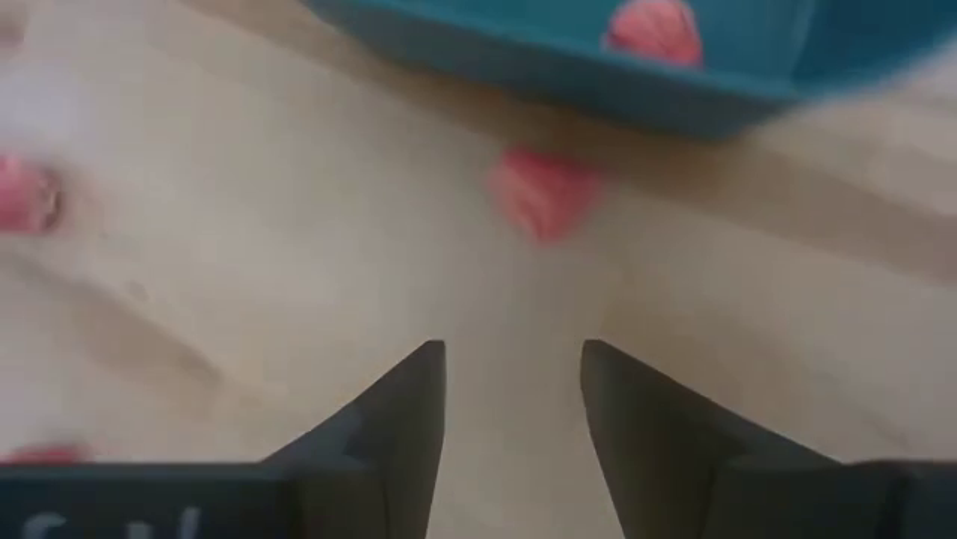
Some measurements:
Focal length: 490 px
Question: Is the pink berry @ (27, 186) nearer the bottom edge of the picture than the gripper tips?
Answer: No.

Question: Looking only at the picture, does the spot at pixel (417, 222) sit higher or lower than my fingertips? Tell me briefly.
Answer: The spot at pixel (417, 222) is higher in the picture.

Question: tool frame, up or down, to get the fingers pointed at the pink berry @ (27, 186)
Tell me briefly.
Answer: Move the gripper up.

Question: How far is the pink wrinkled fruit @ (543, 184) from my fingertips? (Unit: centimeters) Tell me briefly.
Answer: Distance is 6.1cm.

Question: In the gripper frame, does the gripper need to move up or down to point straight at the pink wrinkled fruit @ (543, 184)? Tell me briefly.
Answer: You'd move up.

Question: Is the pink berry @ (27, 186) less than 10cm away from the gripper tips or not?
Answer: no

